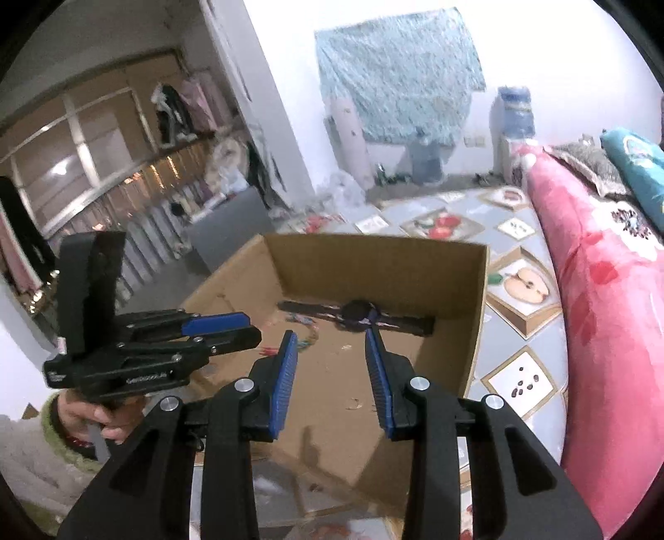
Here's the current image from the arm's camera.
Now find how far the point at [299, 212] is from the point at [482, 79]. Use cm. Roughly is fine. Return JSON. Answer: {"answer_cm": 183}
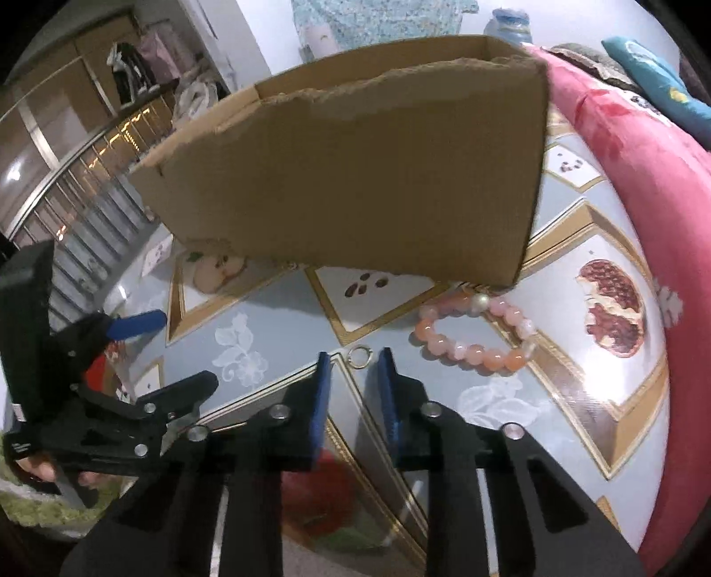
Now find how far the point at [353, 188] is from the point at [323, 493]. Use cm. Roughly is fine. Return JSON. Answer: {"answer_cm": 14}
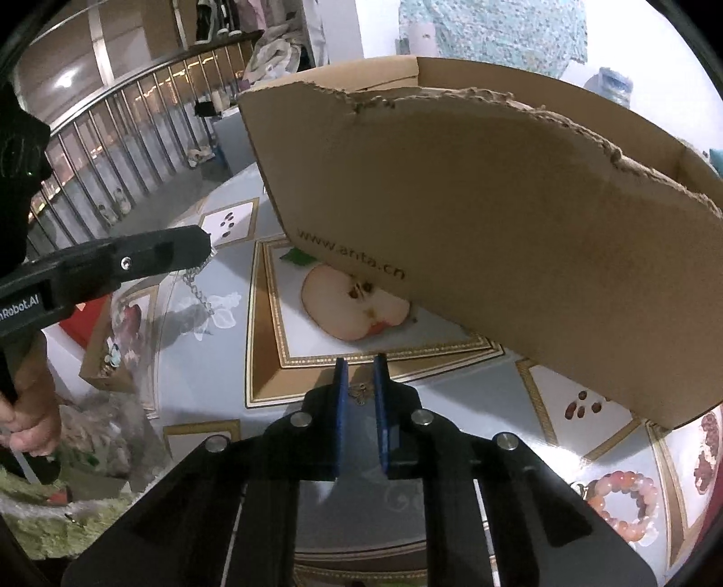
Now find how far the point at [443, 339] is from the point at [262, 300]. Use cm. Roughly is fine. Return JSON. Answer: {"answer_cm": 11}
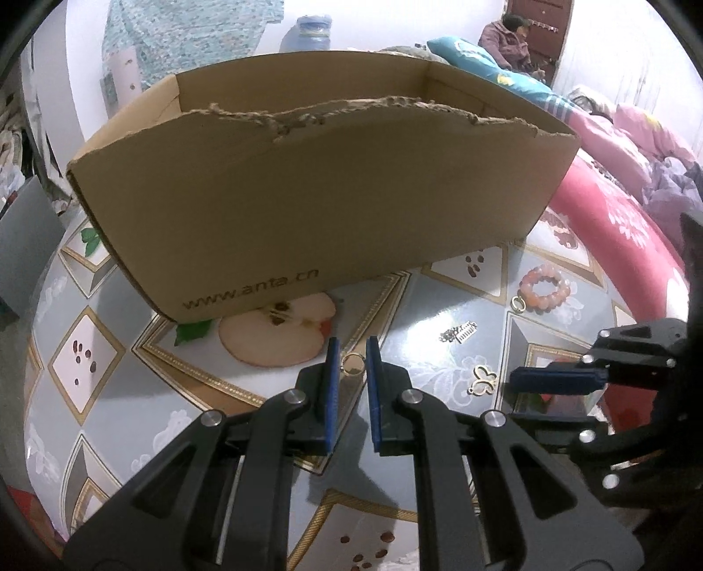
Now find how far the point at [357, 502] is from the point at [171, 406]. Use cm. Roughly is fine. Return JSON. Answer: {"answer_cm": 11}
